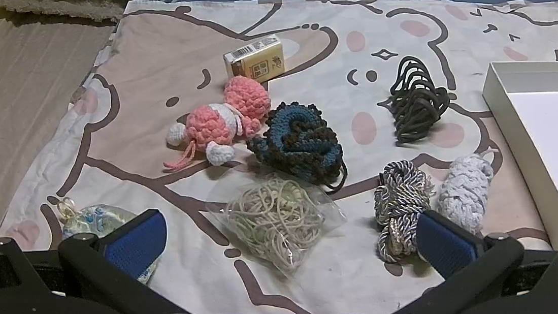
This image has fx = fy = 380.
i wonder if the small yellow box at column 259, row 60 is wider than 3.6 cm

yes

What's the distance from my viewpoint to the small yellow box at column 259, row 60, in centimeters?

47.3 cm or so.

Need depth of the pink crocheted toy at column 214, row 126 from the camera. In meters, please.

Looks like 0.385 m.

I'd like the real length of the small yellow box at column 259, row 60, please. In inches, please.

3.0 in, roughly.

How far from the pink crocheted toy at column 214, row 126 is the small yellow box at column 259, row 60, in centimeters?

That's roughly 12.7 cm.

